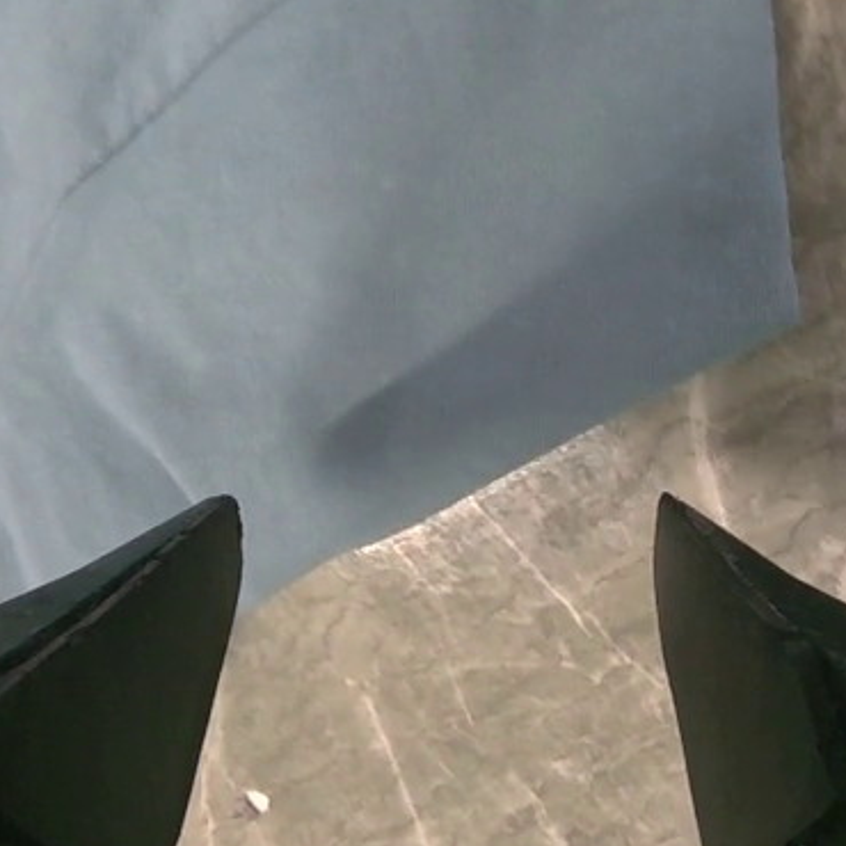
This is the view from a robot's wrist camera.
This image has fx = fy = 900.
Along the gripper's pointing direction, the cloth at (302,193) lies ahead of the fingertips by 5.3 centimetres.
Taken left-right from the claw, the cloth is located 2.7 centimetres to the left.
